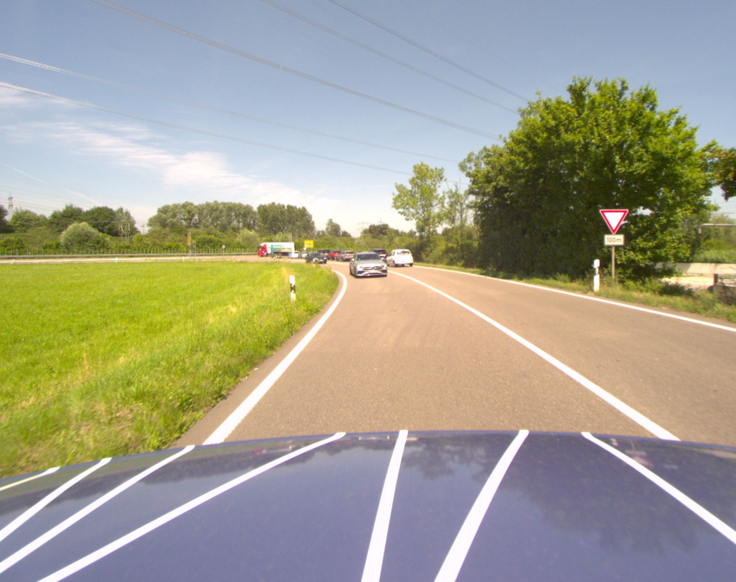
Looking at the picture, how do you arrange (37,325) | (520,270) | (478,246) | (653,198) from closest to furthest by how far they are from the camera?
(653,198) < (37,325) < (520,270) < (478,246)

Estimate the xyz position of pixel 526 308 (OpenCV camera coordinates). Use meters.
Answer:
(4.19, 0.45, 9.01)

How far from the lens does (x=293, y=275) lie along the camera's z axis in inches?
1161

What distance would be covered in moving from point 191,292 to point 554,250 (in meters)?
20.8

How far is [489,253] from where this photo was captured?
2191 centimetres

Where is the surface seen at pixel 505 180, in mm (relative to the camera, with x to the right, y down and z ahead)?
(7477, -5904, 17954)

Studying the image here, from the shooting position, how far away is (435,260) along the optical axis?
32.4 metres

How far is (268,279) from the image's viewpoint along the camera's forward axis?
30904 millimetres

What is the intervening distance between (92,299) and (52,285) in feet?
34.0

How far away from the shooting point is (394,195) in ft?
125

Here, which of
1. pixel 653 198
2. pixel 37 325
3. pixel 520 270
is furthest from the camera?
pixel 520 270

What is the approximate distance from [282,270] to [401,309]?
105 feet

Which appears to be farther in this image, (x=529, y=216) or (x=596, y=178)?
(x=529, y=216)

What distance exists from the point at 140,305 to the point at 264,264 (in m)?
33.2

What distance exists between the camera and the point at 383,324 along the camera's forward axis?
8105mm

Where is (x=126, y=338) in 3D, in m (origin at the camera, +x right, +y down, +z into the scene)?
(-7.27, 1.38, 11.97)

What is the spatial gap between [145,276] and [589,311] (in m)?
37.2

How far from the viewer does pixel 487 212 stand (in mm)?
22018

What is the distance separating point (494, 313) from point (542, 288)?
5251 millimetres

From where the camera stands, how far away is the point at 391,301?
11401 mm

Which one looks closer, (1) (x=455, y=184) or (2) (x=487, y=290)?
(2) (x=487, y=290)

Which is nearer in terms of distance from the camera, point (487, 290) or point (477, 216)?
point (487, 290)

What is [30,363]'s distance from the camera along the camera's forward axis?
9.95 metres
